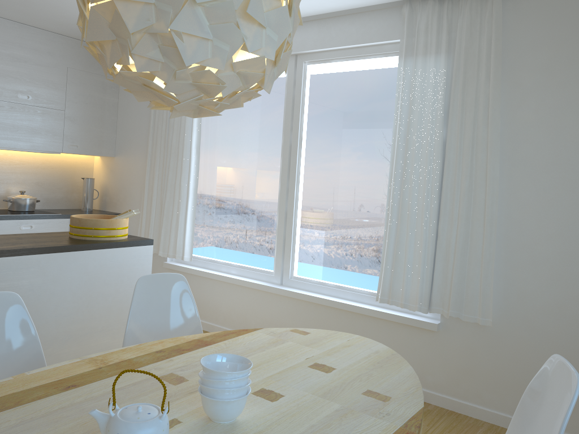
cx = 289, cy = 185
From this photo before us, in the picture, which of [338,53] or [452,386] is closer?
[452,386]

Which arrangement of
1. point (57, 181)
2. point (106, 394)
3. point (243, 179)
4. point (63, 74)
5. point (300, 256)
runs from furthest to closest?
point (57, 181)
point (63, 74)
point (243, 179)
point (300, 256)
point (106, 394)

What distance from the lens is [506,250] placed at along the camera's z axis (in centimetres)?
308

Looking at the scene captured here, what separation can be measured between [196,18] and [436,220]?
8.04 feet

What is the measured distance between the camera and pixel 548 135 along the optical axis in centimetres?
296

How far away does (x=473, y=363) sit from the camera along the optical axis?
3174 mm

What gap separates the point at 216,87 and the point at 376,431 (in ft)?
3.46

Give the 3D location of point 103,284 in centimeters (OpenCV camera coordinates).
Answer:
(-118, 63, 317)

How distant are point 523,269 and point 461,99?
1.12 meters

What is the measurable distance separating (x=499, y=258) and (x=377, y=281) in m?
0.91

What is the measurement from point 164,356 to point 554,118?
2513mm

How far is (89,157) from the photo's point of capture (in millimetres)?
5650

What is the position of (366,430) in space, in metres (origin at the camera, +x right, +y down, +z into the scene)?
(0.22, 0.69, 1.41)

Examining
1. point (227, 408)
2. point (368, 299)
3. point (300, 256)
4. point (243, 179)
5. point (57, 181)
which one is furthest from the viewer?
point (57, 181)

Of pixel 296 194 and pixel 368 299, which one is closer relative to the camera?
pixel 368 299

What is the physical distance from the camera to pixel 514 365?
9.95 ft

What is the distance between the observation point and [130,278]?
10.9 ft

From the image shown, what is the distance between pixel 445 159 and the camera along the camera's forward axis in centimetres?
324

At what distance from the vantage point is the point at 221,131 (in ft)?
15.3

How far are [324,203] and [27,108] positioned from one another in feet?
9.69

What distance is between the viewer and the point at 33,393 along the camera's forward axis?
4.95 feet

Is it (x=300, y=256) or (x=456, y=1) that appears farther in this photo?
(x=300, y=256)

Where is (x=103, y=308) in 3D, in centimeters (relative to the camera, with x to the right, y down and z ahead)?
(-118, 78, 318)
